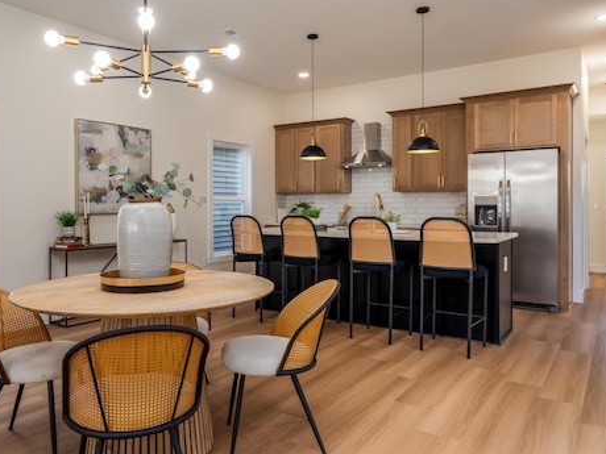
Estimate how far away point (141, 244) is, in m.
2.383
